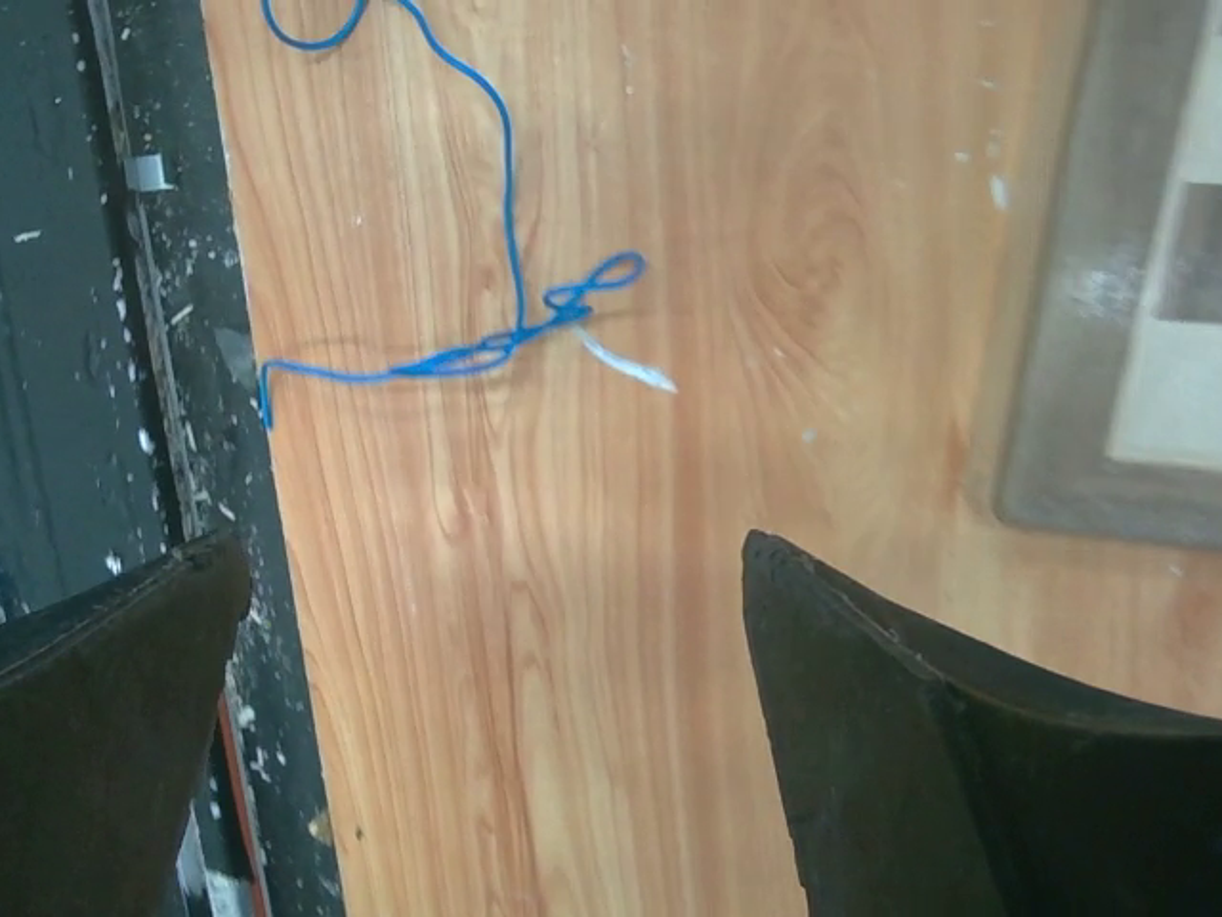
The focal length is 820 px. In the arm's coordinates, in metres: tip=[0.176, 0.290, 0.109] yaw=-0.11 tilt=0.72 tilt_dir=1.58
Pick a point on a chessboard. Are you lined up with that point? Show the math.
Chessboard: pixel (1182, 354)
Spot straight below the gripper: (534, 461)
Offset right in the image ≈ 0.155 m
Offset up in the image ≈ 0.032 m
Image right, in the arm's axes = (cos(yaw), sin(yaw)) = (cos(-0.11), sin(-0.11)) = (0.994, -0.110)
Image up, in the arm's axes = (-sin(yaw), cos(yaw)) = (0.110, 0.994)
Move = offset right · image right + offset up · image up = 0.155 · (0.994, -0.110) + 0.032 · (0.110, 0.994) = (0.158, 0.015) m
Goal = tip + move = (0.176, 0.290) + (0.158, 0.015) = (0.334, 0.305) m
Distance to move = √(0.158² + 0.015²) = 0.159 m
Lined up (within 0.02 m)? 0.159 ≥ 0.02, so no
